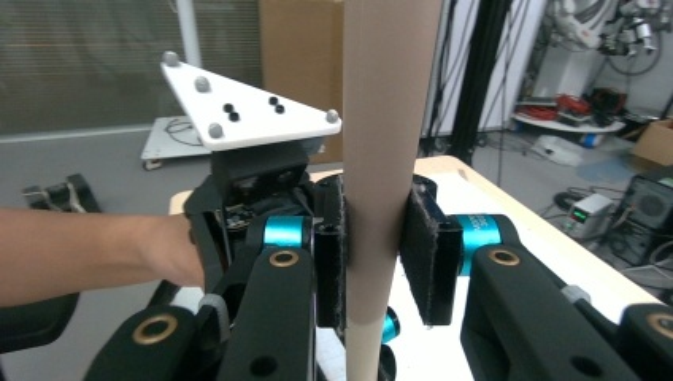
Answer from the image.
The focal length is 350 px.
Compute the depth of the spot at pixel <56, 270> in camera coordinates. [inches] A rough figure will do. That's 12 inches.
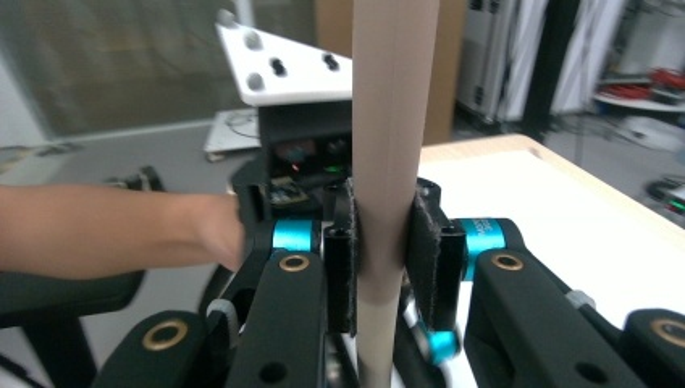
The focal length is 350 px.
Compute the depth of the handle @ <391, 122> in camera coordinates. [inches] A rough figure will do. That's 3 inches.
